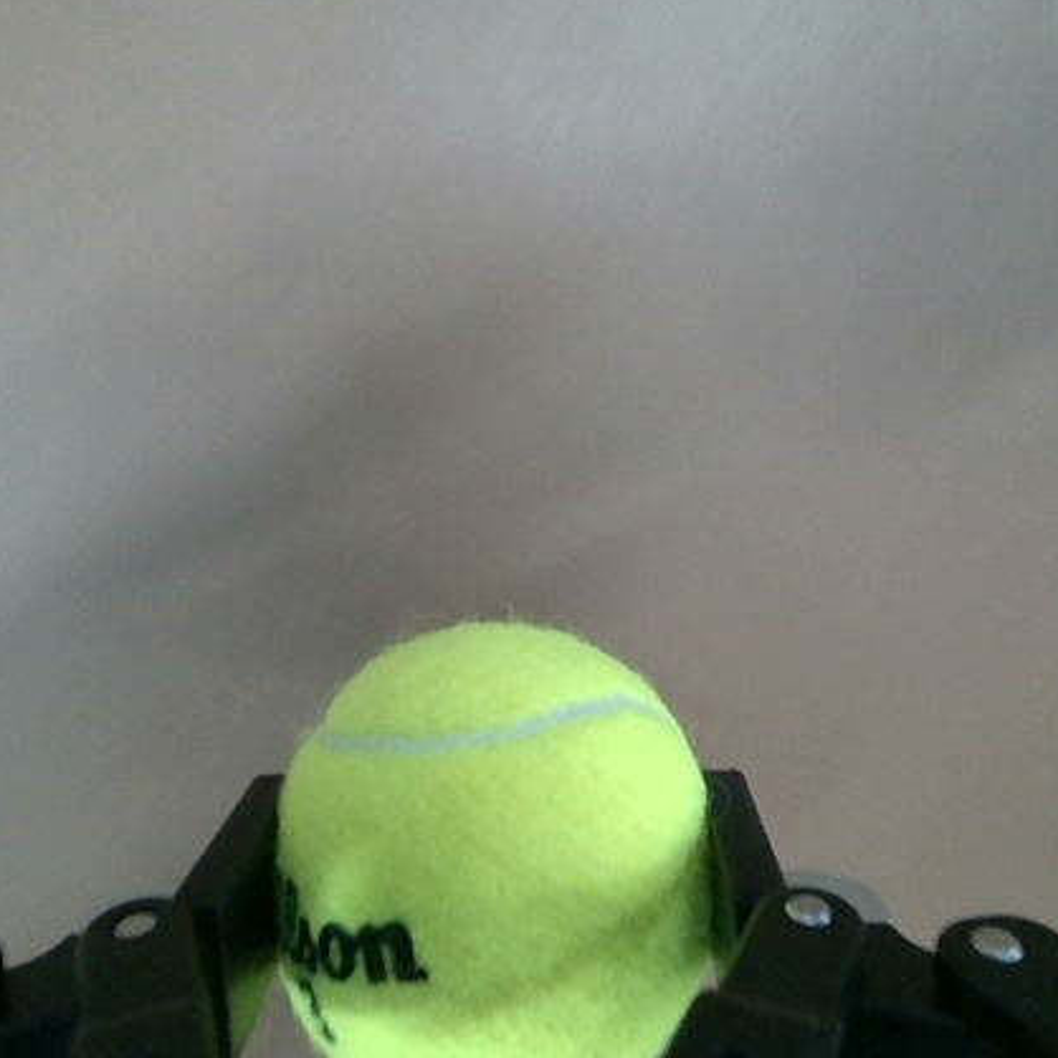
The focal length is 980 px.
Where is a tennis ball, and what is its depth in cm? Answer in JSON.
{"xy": [492, 856], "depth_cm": 11.1}
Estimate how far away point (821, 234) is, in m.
0.297
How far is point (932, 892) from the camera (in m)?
0.365
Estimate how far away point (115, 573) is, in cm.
31.5
